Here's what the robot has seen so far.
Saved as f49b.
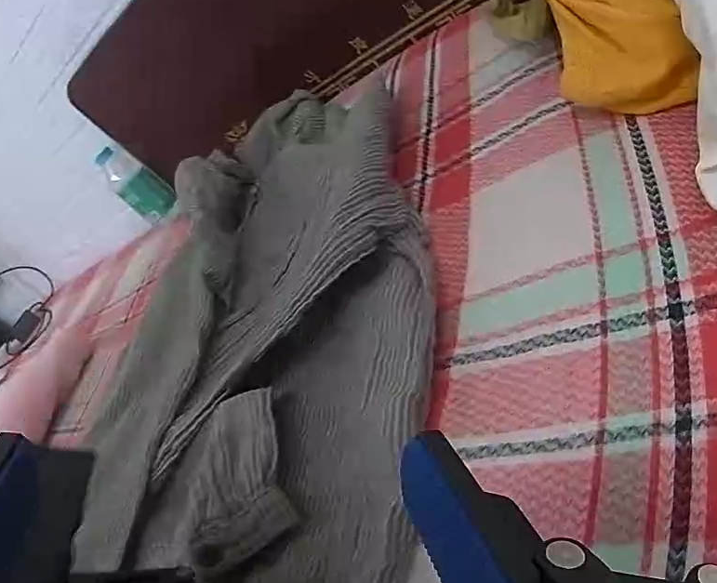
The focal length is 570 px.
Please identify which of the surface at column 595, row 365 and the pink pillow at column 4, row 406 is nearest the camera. The surface at column 595, row 365.
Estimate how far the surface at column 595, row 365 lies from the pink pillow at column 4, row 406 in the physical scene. 65.0 centimetres.
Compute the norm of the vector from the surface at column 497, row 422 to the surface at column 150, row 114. 65.0 centimetres.
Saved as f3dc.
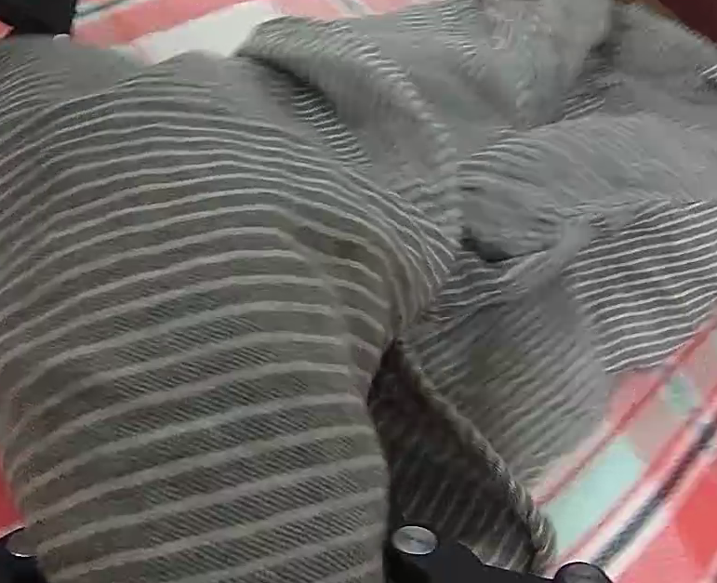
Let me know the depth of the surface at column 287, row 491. 7.2 centimetres.
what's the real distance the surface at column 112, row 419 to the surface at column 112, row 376 0.6 centimetres.
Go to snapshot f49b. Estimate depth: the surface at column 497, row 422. 23.6 centimetres.
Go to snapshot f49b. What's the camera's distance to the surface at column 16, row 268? 112.3 centimetres.
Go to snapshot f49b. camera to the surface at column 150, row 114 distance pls 71.1 centimetres.
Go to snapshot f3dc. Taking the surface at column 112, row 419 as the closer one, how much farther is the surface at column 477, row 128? 12.4 centimetres.
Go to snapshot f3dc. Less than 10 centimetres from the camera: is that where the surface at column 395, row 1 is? Nope.
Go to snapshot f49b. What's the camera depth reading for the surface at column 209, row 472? 30.9 centimetres.
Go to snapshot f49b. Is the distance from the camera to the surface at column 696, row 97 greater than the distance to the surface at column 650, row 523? Yep.
